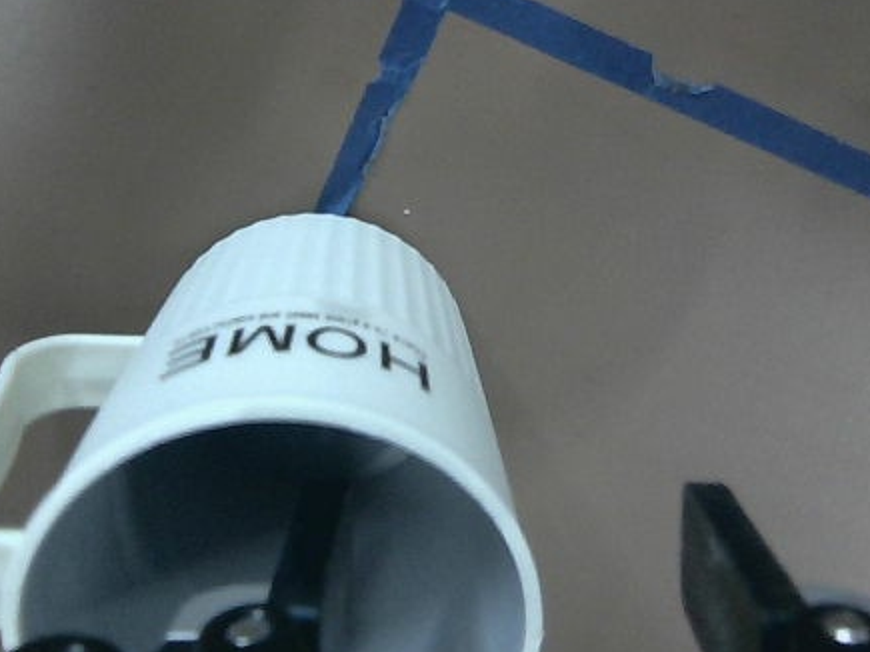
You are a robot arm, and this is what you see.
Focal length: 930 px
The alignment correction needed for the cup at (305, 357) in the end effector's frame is 34 mm to the left and 33 mm up.
